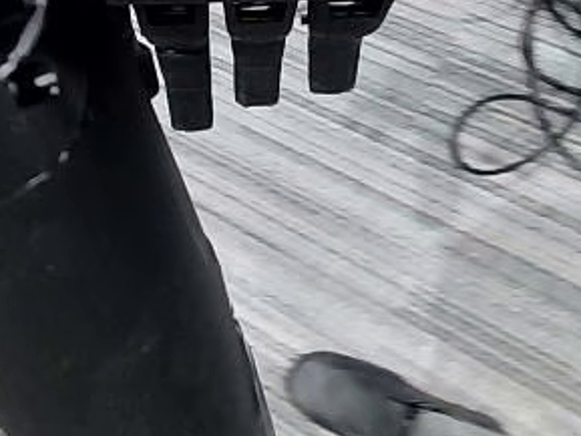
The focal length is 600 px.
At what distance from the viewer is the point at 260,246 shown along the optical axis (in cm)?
62.7

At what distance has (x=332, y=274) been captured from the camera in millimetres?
619

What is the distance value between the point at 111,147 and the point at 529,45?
62.1 centimetres

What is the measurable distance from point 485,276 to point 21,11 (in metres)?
0.594

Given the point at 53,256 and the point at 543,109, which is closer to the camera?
the point at 53,256

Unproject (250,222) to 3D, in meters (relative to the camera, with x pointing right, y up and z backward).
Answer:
(-0.042, -0.003, -0.630)

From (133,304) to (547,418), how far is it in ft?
1.937

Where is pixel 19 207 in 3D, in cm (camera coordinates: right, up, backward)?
(-3.0, 0.1, -6.3)

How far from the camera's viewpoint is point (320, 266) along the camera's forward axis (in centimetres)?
62.1

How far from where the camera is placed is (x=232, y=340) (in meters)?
0.100

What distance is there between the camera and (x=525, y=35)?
2.019ft

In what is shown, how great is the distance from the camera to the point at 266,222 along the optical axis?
0.629 metres

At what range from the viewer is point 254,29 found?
11.6cm

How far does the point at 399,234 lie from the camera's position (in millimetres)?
617

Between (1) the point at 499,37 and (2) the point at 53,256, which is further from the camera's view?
(1) the point at 499,37

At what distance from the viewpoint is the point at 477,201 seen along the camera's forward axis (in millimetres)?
614

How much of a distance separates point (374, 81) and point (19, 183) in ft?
1.955

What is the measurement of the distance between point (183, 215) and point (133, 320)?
1.6cm

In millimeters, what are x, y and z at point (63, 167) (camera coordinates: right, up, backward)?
(-25, 5, -64)
